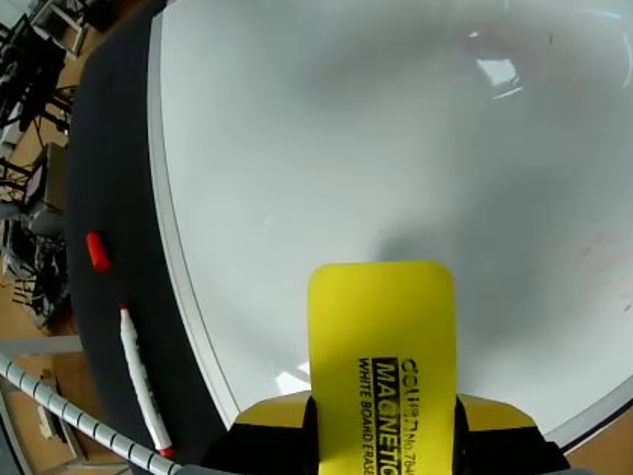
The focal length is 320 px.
From where this photo was taken, how far away is point (153,227)? (in cm) Just the number. Answer: 23.8
Seen from the camera, which is farther off, point (253,52) or the yellow eraser located at (381,342)? Answer: point (253,52)
How far is point (336,335) away from the yellow eraser located at (381,342)? (in cm) Just the number. Answer: 1.4
Distance of point (169,397) from the lens? (in cm) Just the number. Answer: 21.1
What margin of depth does point (171,430) have over point (336,335)? (in cm) Just the number. Answer: 11.4
What is the distance between the camera and point (550,221)? (in cm) Just the number. Answer: 15.3
what is distance of point (543,322) to the camera
(in cm) Just the number. Answer: 14.4
